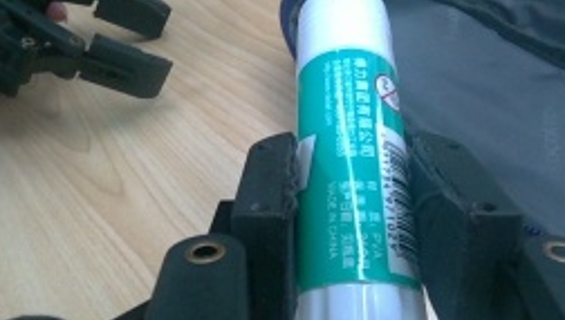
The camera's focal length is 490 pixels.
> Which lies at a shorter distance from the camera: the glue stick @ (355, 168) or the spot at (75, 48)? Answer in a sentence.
Measured from the camera, the closer of the glue stick @ (355, 168) and the spot at (75, 48) is the glue stick @ (355, 168).
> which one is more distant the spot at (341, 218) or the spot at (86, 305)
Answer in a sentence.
Between the spot at (86, 305) and the spot at (341, 218), the one that lies farther from the camera is the spot at (86, 305).
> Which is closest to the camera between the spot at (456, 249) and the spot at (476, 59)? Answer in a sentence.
Of the spot at (456, 249) and the spot at (476, 59), the camera is closer to the spot at (456, 249).
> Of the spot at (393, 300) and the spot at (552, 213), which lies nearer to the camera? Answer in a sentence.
Of the spot at (393, 300) and the spot at (552, 213), the lower depth value goes to the spot at (393, 300).
